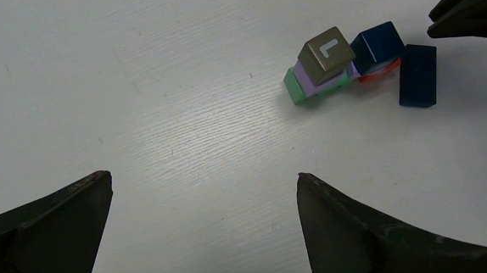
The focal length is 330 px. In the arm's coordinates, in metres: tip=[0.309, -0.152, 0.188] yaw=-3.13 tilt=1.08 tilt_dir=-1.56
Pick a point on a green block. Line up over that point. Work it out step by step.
Green block: pixel (297, 92)
Spot straight below the gripper: (210, 195)
Offset right in the image ≈ 0.082 m
Offset up in the image ≈ 0.095 m
Image right, in the arm's axes = (cos(yaw), sin(yaw)) = (cos(-3.13), sin(-3.13)) = (-1.000, -0.012)
Image up, in the arm's axes = (-sin(yaw), cos(yaw)) = (0.012, -1.000)
Move = offset right × image right + offset up × image up = 0.082 × (-1.000, -0.012) + 0.095 × (0.012, -1.000) = (-0.081, -0.096) m
Goal = tip + move = (0.309, -0.152) + (-0.081, -0.096) = (0.228, -0.248) m
Distance to move = √((-0.081)² + (-0.096)²) = 0.126 m
Lined up already (within 0.02 m)? 0.126 ≥ 0.02, so no
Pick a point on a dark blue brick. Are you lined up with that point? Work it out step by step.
Dark blue brick: pixel (419, 60)
Spot straight below the gripper: (210, 195)
Offset right in the image ≈ 0.206 m
Offset up in the image ≈ 0.130 m
Image right, in the arm's axes = (cos(yaw), sin(yaw)) = (cos(-3.13), sin(-3.13)) = (-1.000, -0.012)
Image up, in the arm's axes = (-sin(yaw), cos(yaw)) = (0.012, -1.000)
Move = offset right × image right + offset up × image up = 0.206 × (-1.000, -0.012) + 0.130 × (0.012, -1.000) = (-0.204, -0.132) m
Goal = tip + move = (0.309, -0.152) + (-0.204, -0.132) = (0.105, -0.284) m
Distance to move = √((-0.204)² + (-0.132)²) = 0.243 m
Lined up (within 0.02 m)? 0.243 ≥ 0.02, so no
